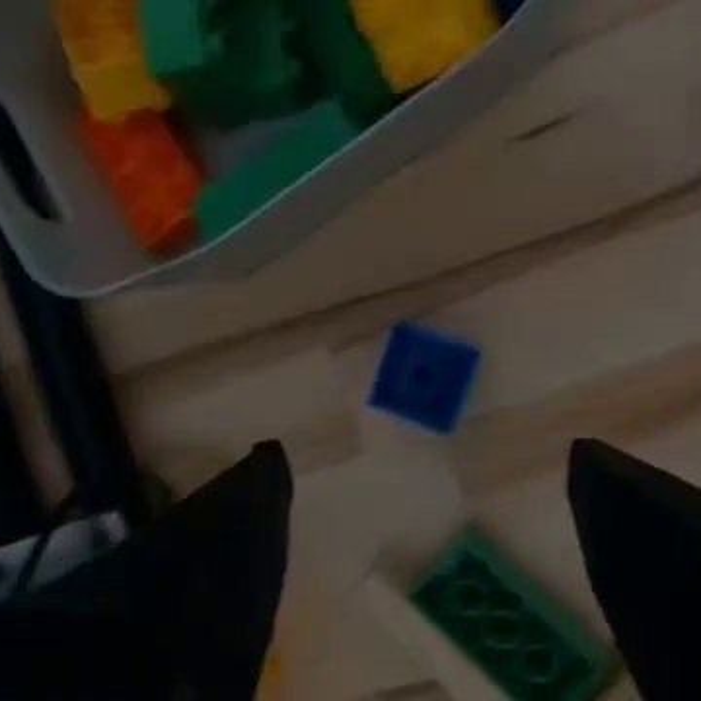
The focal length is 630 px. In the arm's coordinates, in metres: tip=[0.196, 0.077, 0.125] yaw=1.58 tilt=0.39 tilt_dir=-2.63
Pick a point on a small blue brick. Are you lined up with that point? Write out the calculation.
Small blue brick: pixel (421, 374)
Where the gripper would land: (470, 406)
Error right in the image ≈ -0.017 m
Error up in the image ≈ 0.011 m
Image right, in the arm's axes = (cos(yaw), sin(yaw)) = (cos(1.58), sin(1.58)) = (-0.009, 1.000)
Image up, in the arm's axes = (-sin(yaw), cos(yaw)) = (-1.000, -0.009)
Move = error right × image right + error up × image up = -0.017 × (-0.009, 1.000) + 0.011 × (-1.000, -0.009) = (-0.011, -0.017) m
New position = tip + move = (0.196, 0.077) + (-0.011, -0.017) = (0.185, 0.060) m
Length of the move = √((-0.011)² + (-0.017)²) = 0.02025 m
Lined up (within 0.02 m)? 0.02025 ≥ 0.02, so no
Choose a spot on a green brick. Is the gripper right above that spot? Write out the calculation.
Green brick: pixel (503, 614)
Where the gripper would land: (470, 406)
Error right in the image ≈ 0.012 m
Error up in the image ≈ -0.073 m
Image right, in the arm's axes = (cos(yaw), sin(yaw)) = (cos(1.58), sin(1.58)) = (-0.009, 1.000)
Image up, in the arm's axes = (-sin(yaw), cos(yaw)) = (-1.000, -0.009)
Move = error right × image right + error up × image up = 0.012 × (-0.009, 1.000) + (-0.073) × (-1.000, -0.009) = (0.073, 0.013) m
New position = tip + move = (0.196, 0.077) + (0.073, 0.013) = (0.269, 0.090) m
Length of the move = √(0.073² + 0.013²) = 0.074 m
Lined up (within 0.02 m)? 0.074 ≥ 0.02, so no
